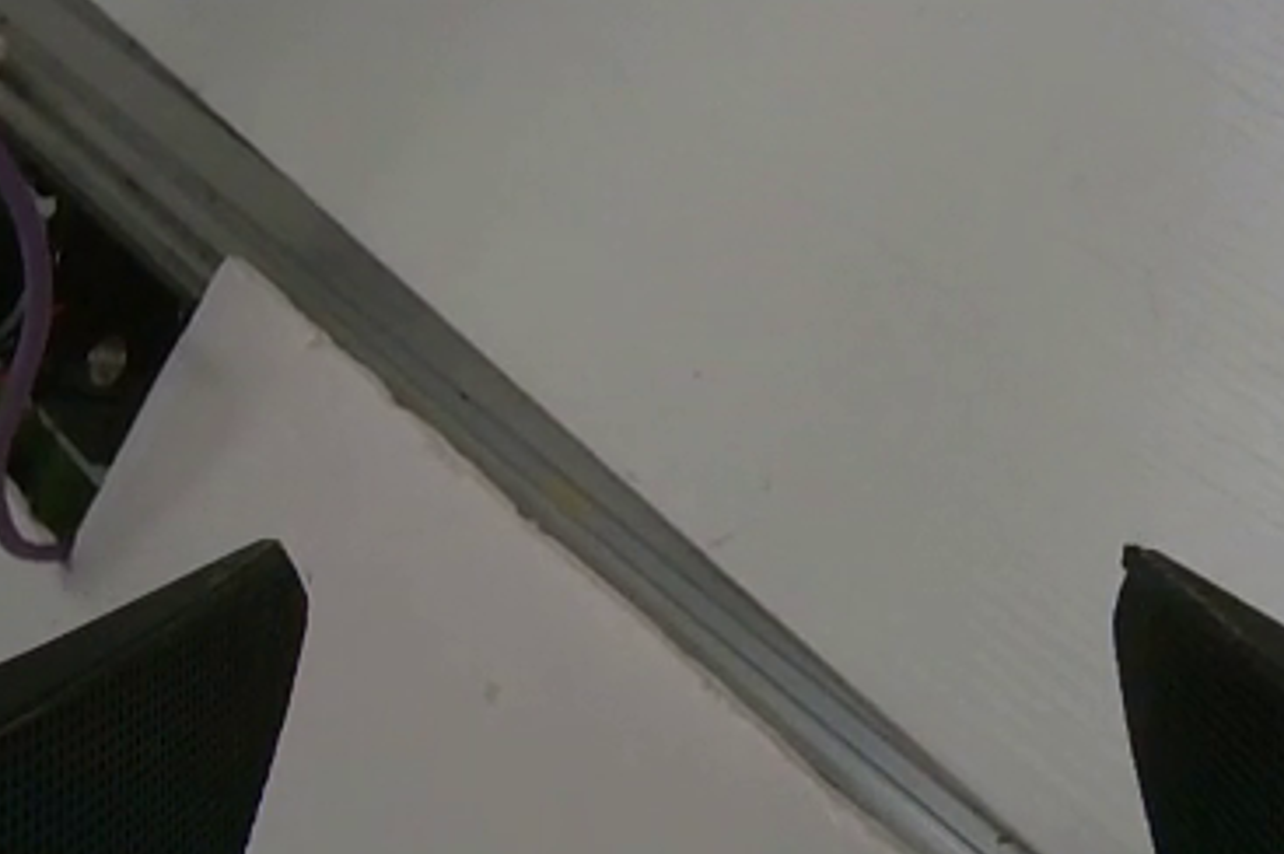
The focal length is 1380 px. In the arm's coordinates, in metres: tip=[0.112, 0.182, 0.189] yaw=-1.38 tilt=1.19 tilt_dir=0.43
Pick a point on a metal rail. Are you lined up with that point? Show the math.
Metal rail: pixel (697, 610)
Where the gripper would land if lowered vertically: (1145, 657)
Error right in the image ≈ -0.116 m
Error up in the image ≈ 0.014 m
Image right, in the arm's axes = (cos(yaw), sin(yaw)) = (cos(-1.38), sin(-1.38)) = (0.190, -0.982)
Image up, in the arm's axes = (-sin(yaw), cos(yaw)) = (0.982, 0.190)
Move = error right × image right + error up × image up = -0.116 × (0.190, -0.982) + 0.014 × (0.982, 0.190) = (-0.008, 0.117) m
Goal = tip + move = (0.112, 0.182) + (-0.008, 0.117) = (0.104, 0.299) m
Length of the move = √((-0.008)² + 0.117²) = 0.117 m
Lined up (within 0.02 m)? 0.117 ≥ 0.02, so no
